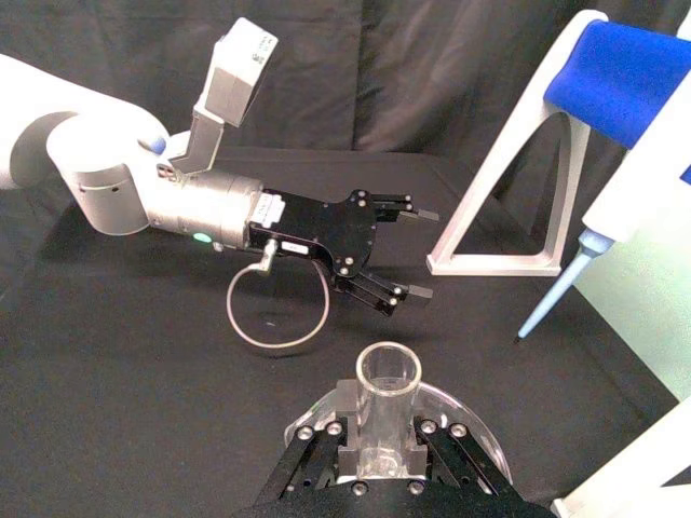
**Which is closest to the camera between the point at (x=149, y=183) and the point at (x=351, y=469)? Answer in a sentence.**
Of the two, the point at (x=149, y=183) and the point at (x=351, y=469), the one nearest the camera is the point at (x=351, y=469).

**Give me the depth of the point at (x=566, y=63). Answer in a sentence.**
The distance from the camera to the point at (x=566, y=63) is 36.6 centimetres.

**Is it the point at (x=212, y=173) or the point at (x=439, y=177) that's closer to the camera? Answer in a sentence.**
Of the point at (x=212, y=173) and the point at (x=439, y=177), nearest the camera position is the point at (x=212, y=173).

**Estimate the camera's range to the point at (x=447, y=336). Answer in a sentence.**
The estimated depth of the point at (x=447, y=336) from the camera is 41.8 centimetres.

**Length of the straight line joining the point at (x=566, y=63) and the point at (x=439, y=177)? Answer in a sentence.**
In the real scene, the point at (x=566, y=63) and the point at (x=439, y=177) are separated by 35.1 centimetres, point to point.

